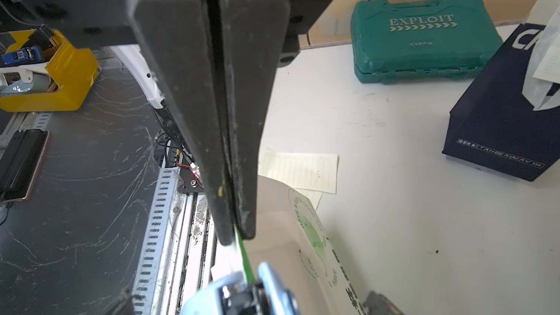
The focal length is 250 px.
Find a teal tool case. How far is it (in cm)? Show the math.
Pixel: (430, 38)
Opposite edges: (423, 1), (430, 77)
Span in pixels = √((430 - 423)² + (77 - 1)²) = 76 px
Real span ≈ 15.6 cm
Distance = focal length × real span / span in pixels = 250 × 15.6 / 76 = 51.3 cm
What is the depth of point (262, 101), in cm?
9.0
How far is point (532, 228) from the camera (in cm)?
35.4
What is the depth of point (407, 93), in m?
0.490
